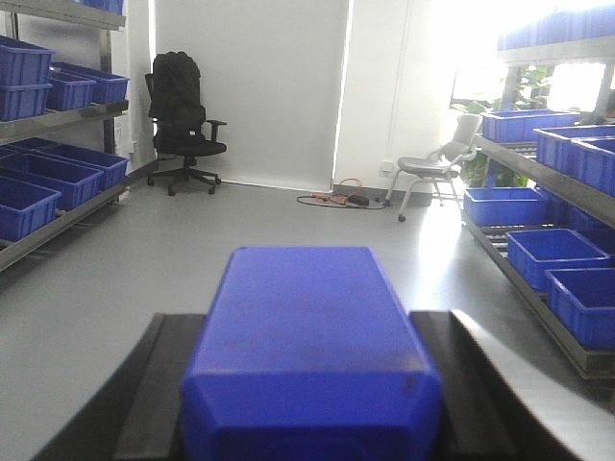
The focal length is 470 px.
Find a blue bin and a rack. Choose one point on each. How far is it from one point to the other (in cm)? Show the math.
Blue bin: pixel (310, 365), depth ~ 7.9 cm
Rack: pixel (52, 120), depth ~ 217.8 cm
Offset in the image plane ~ 123.4 cm
Depth offset = 217.8 - 7.9 = 209.9 cm
Distance = sqrt(offset in the image plane**2 + depth offset**2) = sqrt(123.4**2 + 209.9**2) = 243.5 cm
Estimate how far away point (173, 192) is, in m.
3.585
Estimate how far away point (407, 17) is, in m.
3.675
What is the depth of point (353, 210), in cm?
368.9
